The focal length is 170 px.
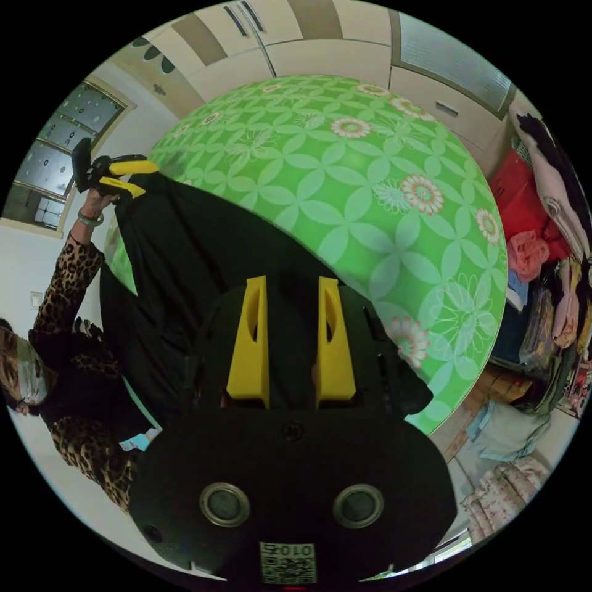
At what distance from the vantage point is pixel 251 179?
0.877ft

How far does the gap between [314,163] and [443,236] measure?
0.24 meters

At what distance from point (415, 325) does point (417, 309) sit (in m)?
0.02

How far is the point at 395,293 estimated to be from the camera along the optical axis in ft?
0.70

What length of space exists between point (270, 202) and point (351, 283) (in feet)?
0.61

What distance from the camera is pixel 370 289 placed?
0.726 feet

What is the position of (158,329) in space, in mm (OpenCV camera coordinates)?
(-255, 50, 256)

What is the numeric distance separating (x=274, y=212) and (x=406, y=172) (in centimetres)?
24.1

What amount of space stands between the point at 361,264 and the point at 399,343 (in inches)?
4.79

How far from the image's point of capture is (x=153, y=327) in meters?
0.26

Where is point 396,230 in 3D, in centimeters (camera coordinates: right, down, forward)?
(14.7, -10.5, 21.4)

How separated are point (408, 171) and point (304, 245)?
233 millimetres

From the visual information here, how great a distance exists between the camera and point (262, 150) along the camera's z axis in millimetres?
264

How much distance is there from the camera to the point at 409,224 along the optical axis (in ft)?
0.69

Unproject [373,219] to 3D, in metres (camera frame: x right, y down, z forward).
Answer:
(0.114, -0.121, 0.221)

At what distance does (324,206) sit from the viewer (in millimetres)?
238

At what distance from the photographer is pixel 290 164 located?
25.1cm

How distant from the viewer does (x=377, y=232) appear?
0.22 m
